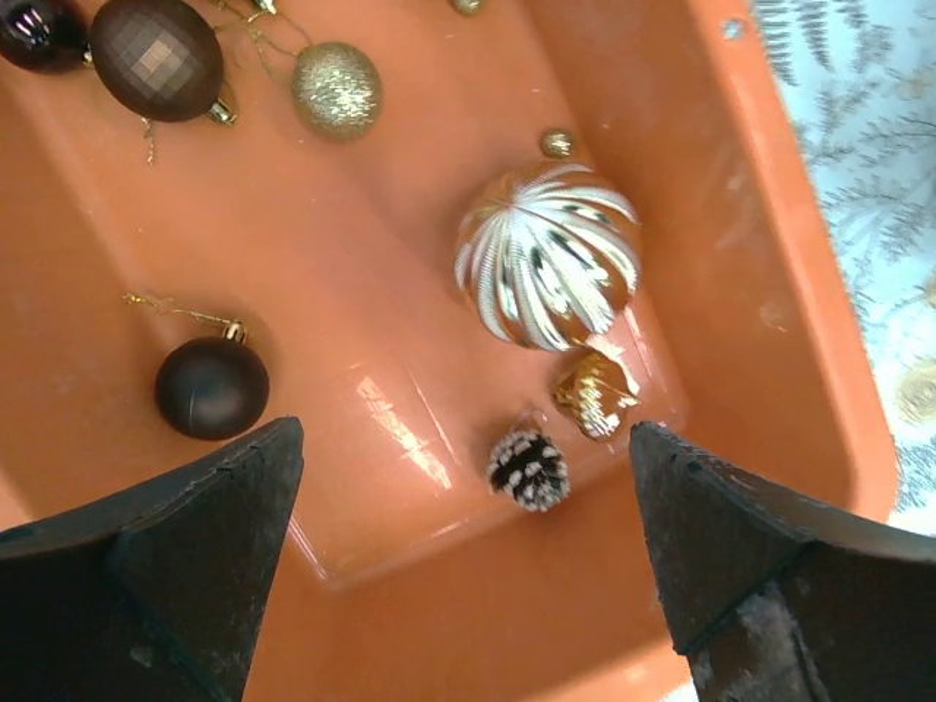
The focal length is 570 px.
Which of the faceted brown ball at [157, 56] or the gold-and-white striped bauble at [547, 255] leaves more empty space between itself and the top of the image? Return JSON. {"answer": "the gold-and-white striped bauble"}
If a robot mixed up left and right and fetched what it thought was the right one of the glittery gold ball at [337, 89] and the small gold ornament at [595, 392] in this image, which would it bring, the small gold ornament at [595, 392] or the glittery gold ball at [337, 89]? Return JSON. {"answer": "the glittery gold ball"}
Should a centred tool travel towards or away from the right side of the frame to grab the faceted brown ball at [157, 56]? Return JSON. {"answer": "away from"}
To pan the camera from the glittery gold ball at [337, 89] toward the faceted brown ball at [157, 56], which way should it not turn, left or right? Return JSON. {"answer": "right"}
